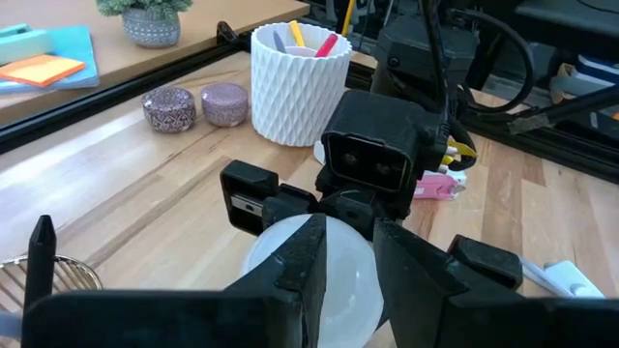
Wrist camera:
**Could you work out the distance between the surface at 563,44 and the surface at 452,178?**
Roughly 43.2 cm.

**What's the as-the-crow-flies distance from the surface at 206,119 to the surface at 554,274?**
My estimate is 43.3 cm.

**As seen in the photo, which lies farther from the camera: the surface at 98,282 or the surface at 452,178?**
The surface at 452,178 is the farther one.

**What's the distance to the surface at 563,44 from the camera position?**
That's 55.8 cm.

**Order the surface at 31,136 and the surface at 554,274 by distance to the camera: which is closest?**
Should be the surface at 554,274.

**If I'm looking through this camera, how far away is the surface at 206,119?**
It's about 42.7 cm away.

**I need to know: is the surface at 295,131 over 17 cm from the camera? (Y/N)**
Y

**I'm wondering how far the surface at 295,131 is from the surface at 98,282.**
Around 27.3 cm, point to point.

